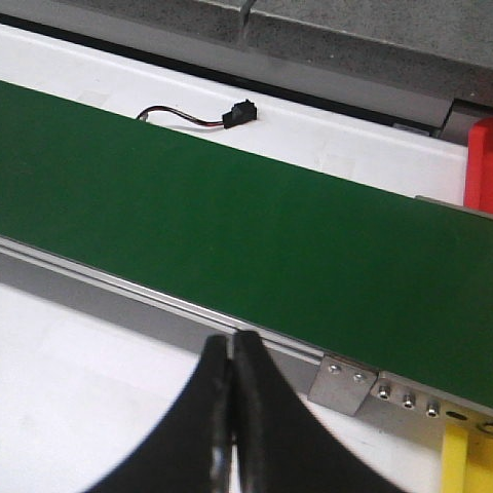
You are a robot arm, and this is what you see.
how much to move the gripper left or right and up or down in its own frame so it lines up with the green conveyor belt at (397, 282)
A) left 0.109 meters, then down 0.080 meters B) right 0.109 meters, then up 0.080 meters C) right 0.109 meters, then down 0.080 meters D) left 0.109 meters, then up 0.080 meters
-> C
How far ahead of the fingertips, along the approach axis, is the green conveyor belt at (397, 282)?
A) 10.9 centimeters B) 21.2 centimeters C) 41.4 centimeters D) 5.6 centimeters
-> B
